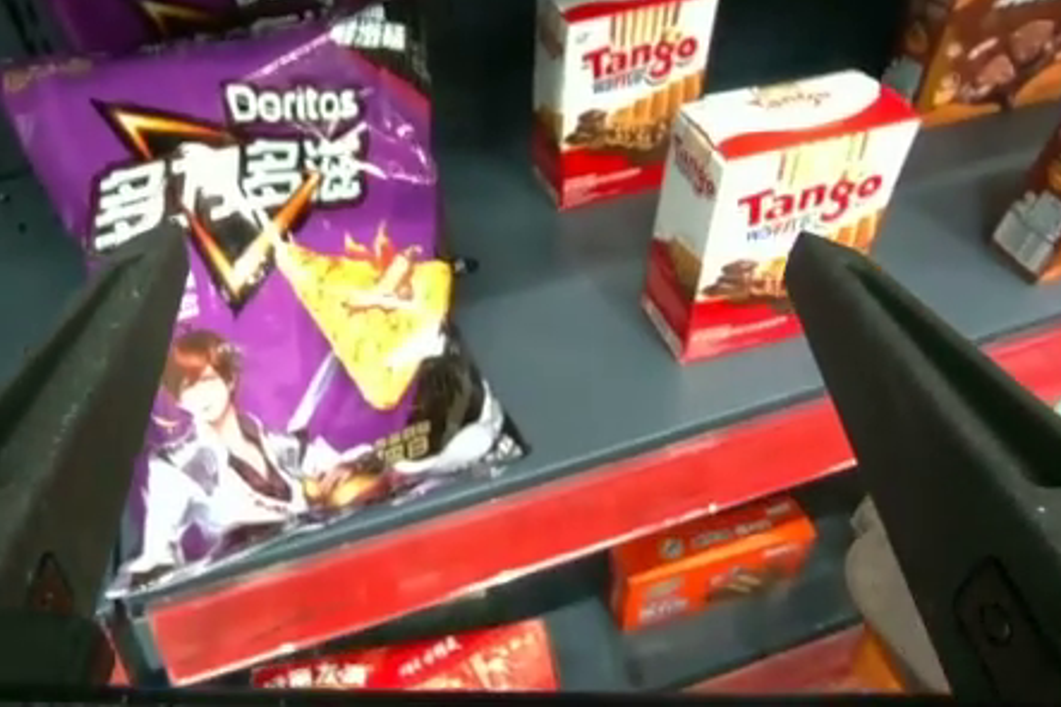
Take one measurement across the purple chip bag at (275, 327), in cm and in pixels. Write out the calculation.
Real size ~ 22.3 cm
Edges: (209, 41), (321, 524)
Size in the image = sqrt((321 - 209)**2 + (524 - 41)**2) = 496 px
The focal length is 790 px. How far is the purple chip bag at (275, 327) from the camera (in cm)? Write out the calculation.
Depth = focal length * real size / size in the image = 790 * 22.3 / 496 = 35.5 cm
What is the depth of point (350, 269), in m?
0.348
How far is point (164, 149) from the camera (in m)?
0.331
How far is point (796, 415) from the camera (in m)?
0.422
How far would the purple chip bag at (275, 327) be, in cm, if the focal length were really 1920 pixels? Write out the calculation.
Depth = focal length * real size / size in the image = 1920 * 22.3 / 496 = 86.3 cm
